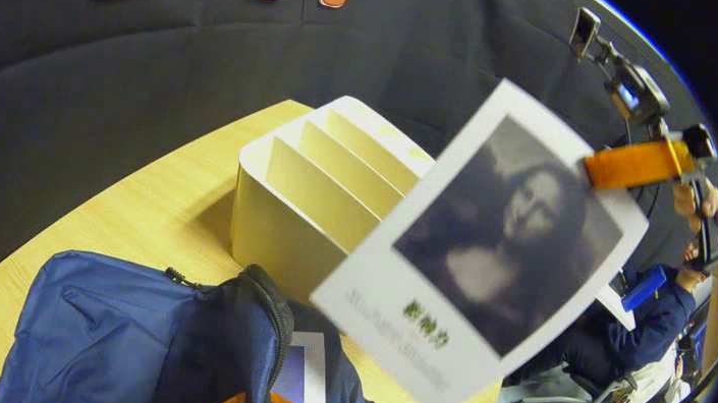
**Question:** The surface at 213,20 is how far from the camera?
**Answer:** Around 40.0 cm.

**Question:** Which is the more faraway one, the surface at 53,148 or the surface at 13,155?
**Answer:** The surface at 53,148.

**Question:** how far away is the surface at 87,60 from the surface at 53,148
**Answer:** Around 14.0 cm.

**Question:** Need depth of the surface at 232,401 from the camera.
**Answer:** Around 10.2 cm.

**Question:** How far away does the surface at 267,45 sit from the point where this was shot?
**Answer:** Around 60.6 cm.

